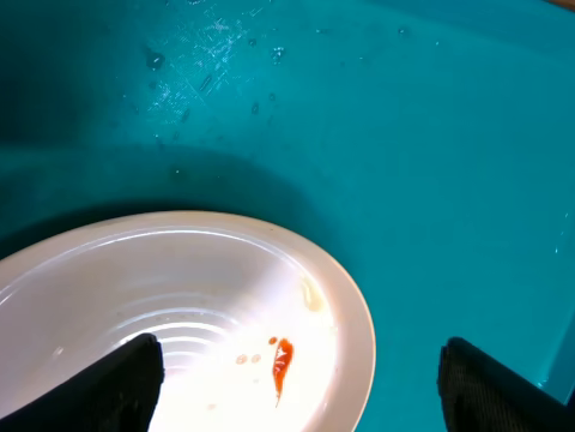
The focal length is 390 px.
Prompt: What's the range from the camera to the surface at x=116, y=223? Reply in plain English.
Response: Depth: 0.129 metres.

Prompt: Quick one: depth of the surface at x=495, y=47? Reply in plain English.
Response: About 0.177 metres.

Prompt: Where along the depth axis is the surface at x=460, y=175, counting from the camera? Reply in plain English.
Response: 0.196 metres.

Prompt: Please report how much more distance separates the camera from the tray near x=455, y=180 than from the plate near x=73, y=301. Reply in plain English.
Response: Roughly 0.059 metres.

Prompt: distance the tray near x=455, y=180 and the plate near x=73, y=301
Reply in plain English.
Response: Approximately 0.178 metres.

